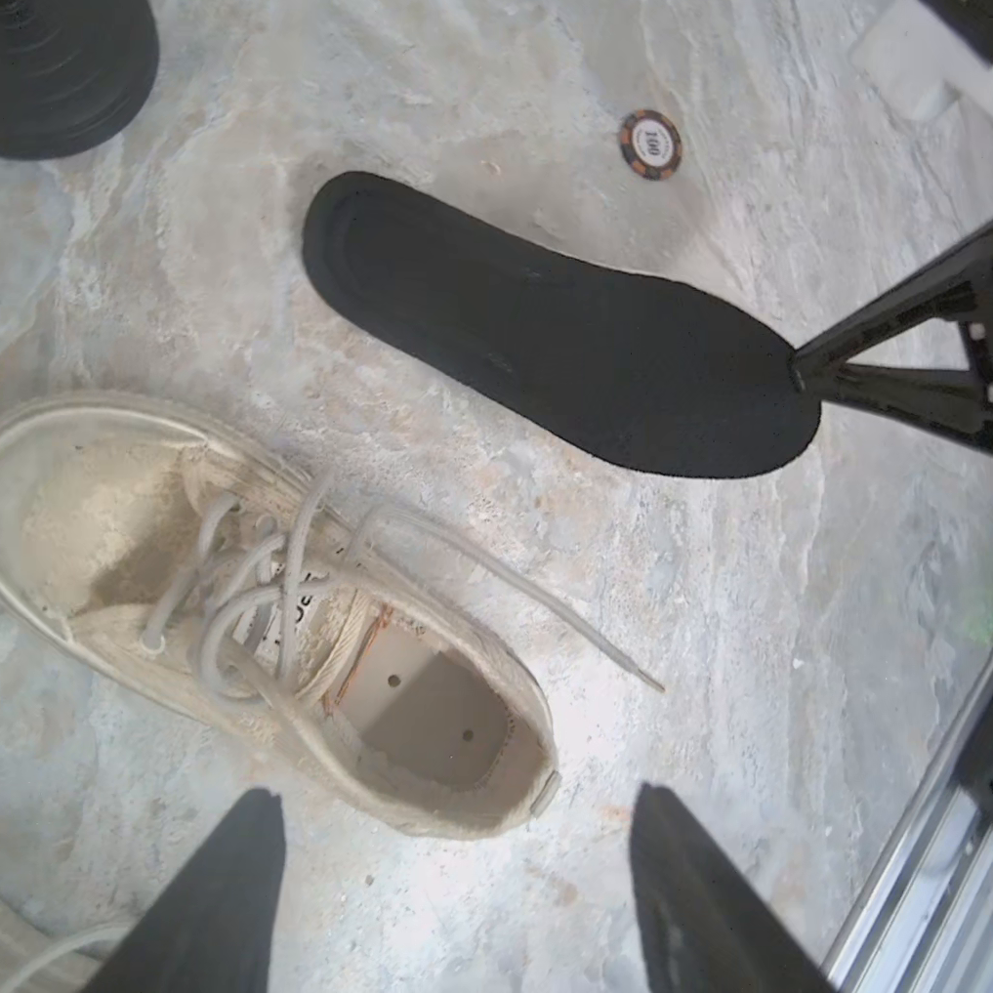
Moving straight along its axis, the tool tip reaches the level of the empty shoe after 9.9 cm.
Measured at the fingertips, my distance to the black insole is 24.7 cm.
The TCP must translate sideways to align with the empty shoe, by 6.2 cm to the left.
